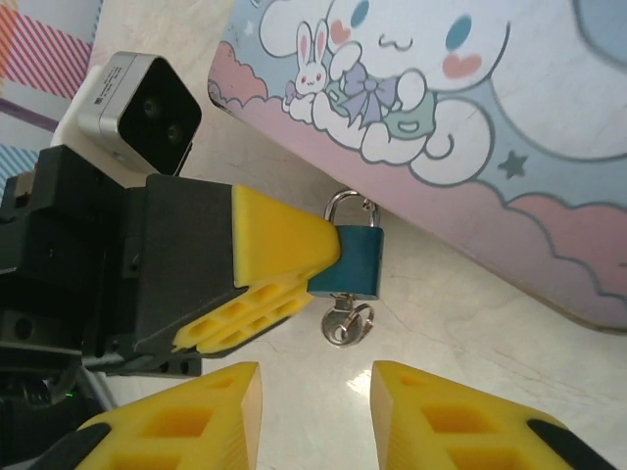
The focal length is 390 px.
In this image, the depth of the tin at pixel (470, 148) is roughly 9.2 centimeters.
Along the camera's viewing axis, the surface at (189, 134) is 18.5 centimeters out.
Of the surface at (84, 86) and the surface at (148, 403), the camera is closer to the surface at (148, 403).
